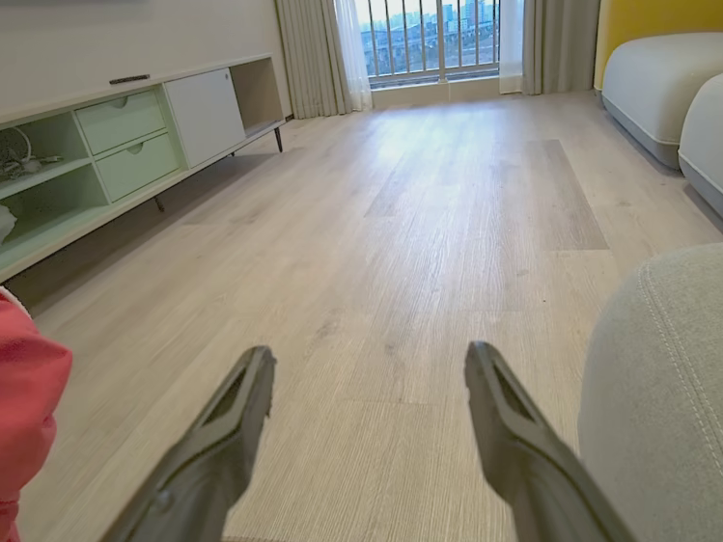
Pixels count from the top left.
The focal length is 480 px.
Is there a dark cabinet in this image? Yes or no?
no
